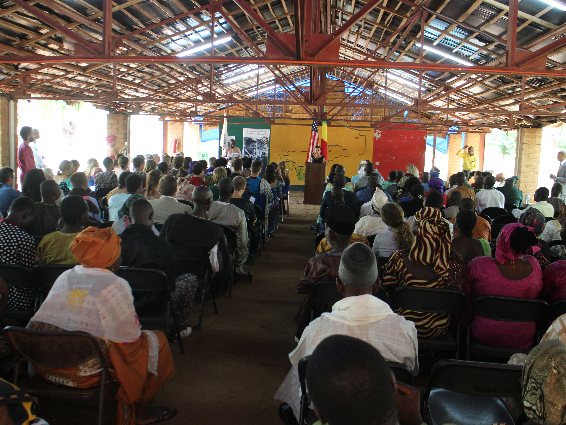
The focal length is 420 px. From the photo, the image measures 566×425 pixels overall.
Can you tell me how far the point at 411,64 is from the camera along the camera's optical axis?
5.18 m

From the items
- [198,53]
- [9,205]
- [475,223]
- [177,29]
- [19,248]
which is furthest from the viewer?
[198,53]

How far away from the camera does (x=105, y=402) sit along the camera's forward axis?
2.34 meters

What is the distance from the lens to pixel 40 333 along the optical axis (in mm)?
1721

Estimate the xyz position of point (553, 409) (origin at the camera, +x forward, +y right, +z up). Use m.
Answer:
(1.27, 0.82, -0.60)

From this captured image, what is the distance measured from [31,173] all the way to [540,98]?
12.1 metres

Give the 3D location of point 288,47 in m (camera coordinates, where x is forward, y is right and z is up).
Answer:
(4.65, 0.06, 1.84)

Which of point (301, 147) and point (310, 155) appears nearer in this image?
point (310, 155)

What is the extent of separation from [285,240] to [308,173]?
4.72m

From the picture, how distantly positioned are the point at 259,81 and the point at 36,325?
54.5 feet

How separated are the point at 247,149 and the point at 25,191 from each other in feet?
47.6

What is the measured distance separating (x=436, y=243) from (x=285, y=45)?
3.03m

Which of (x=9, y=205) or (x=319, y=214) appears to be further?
(x=319, y=214)

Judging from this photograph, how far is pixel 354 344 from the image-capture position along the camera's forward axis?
39.3 inches

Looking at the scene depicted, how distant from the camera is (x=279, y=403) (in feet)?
8.42

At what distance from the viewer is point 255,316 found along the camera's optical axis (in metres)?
3.94

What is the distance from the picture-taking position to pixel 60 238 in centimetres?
281

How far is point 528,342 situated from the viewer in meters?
2.62

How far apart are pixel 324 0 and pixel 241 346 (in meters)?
9.76

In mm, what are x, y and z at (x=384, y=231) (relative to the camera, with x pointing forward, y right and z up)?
(3986, 968, -181)

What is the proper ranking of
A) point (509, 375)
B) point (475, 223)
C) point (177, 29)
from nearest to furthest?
point (509, 375) < point (475, 223) < point (177, 29)

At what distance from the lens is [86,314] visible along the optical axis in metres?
1.92

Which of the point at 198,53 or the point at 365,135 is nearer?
the point at 198,53
